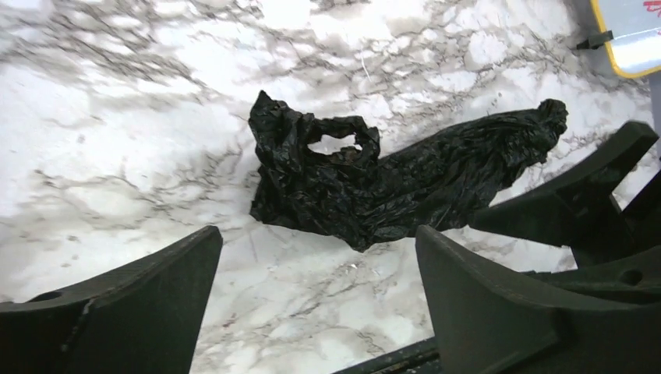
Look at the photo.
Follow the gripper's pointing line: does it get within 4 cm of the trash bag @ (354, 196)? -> no
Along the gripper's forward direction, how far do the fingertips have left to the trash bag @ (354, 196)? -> 8.4 cm
